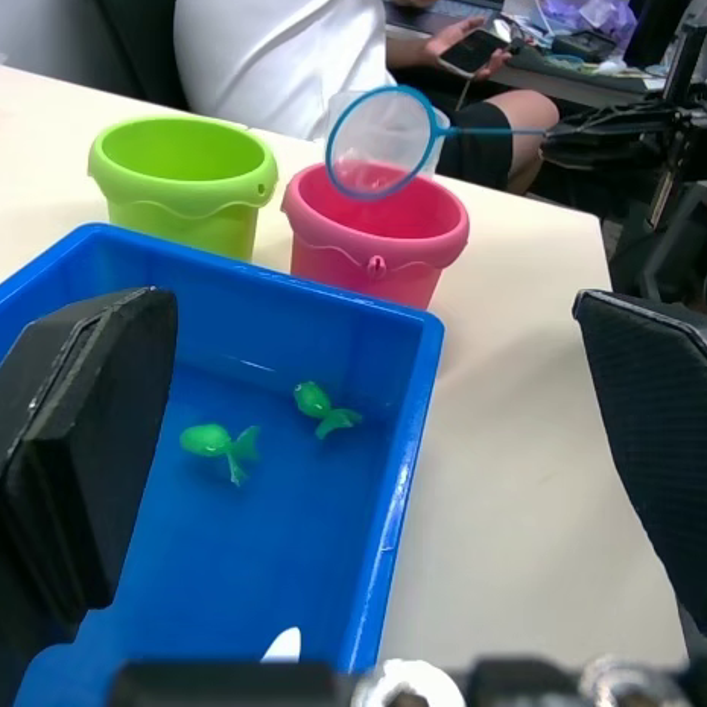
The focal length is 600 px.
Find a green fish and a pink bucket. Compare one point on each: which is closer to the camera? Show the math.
Green fish: at (207, 440), depth ≈ 27.7 cm
Pink bucket: at (386, 250), depth ≈ 32.1 cm
Comparison: 27.7 < 32.1
Closer to the camera: green fish
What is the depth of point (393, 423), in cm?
31.6
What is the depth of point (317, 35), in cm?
87.1
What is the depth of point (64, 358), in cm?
6.6
